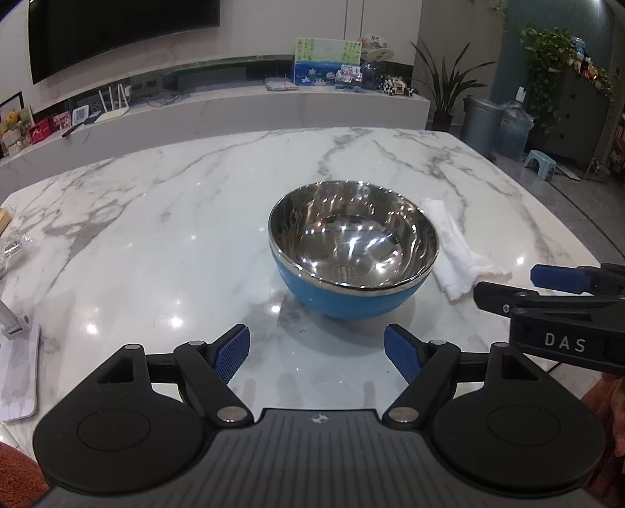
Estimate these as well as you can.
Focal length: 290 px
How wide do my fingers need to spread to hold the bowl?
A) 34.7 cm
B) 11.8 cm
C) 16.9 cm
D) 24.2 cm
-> B
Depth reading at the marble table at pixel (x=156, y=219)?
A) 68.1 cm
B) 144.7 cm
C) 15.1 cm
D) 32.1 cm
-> D
